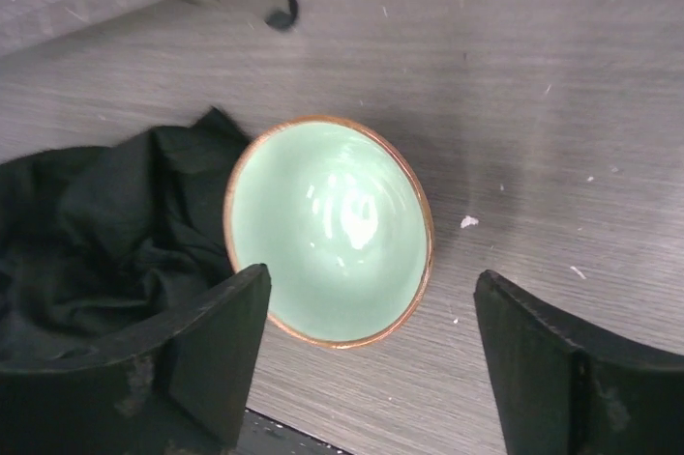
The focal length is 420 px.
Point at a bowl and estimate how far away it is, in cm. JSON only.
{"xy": [328, 220], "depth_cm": 26.0}
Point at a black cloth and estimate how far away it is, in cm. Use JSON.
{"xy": [101, 238], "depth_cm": 29.6}
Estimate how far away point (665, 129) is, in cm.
19.9
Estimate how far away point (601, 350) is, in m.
0.076
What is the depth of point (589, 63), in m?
0.206
